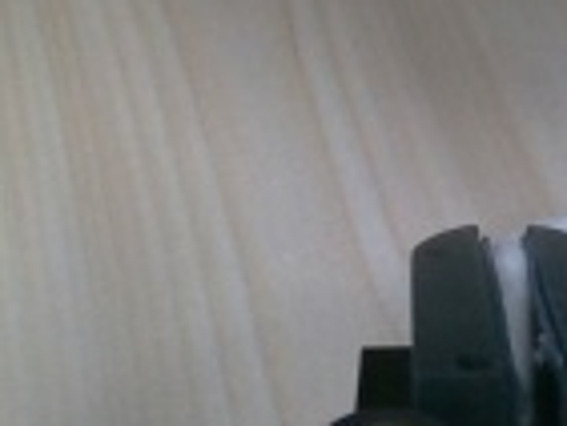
Prompt: Identify whichever of pixel (488, 363) and pixel (78, 379) lies farther from the camera.
[1] pixel (488, 363)
[2] pixel (78, 379)
Response: [2] pixel (78, 379)

Prompt: Checking: how far is pixel (34, 259) from my camera right now?
[1] 22.2 cm
[2] 9.3 cm
[3] 14.4 cm
[4] 34.4 cm
Response: [3] 14.4 cm

Prompt: Find the distance between pixel (118, 399) and the camera.
[1] 6.1 cm
[2] 12.7 cm
Response: [2] 12.7 cm

Prompt: Along the viewing direction, how far away is pixel (279, 130)?
[1] 29.1 cm
[2] 14.1 cm
Response: [2] 14.1 cm

